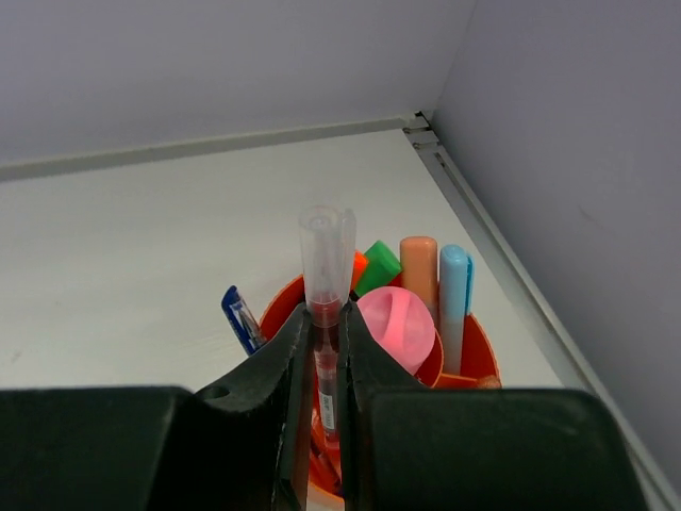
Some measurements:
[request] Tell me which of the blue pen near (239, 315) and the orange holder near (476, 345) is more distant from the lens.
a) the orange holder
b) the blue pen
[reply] a)
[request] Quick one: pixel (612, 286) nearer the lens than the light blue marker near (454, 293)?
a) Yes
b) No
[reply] b)
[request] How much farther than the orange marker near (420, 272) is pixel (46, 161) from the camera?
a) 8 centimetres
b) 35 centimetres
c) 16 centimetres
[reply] c)
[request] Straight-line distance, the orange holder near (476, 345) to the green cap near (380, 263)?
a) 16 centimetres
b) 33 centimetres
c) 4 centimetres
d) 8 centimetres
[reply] d)
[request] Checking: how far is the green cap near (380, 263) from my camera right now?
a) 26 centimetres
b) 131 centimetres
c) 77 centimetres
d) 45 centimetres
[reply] a)
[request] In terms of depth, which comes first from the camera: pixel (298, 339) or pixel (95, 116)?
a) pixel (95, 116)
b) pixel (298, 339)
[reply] b)
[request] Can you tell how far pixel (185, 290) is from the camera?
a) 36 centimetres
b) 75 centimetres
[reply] a)
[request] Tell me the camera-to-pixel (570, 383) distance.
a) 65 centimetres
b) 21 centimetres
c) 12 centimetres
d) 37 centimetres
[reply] d)
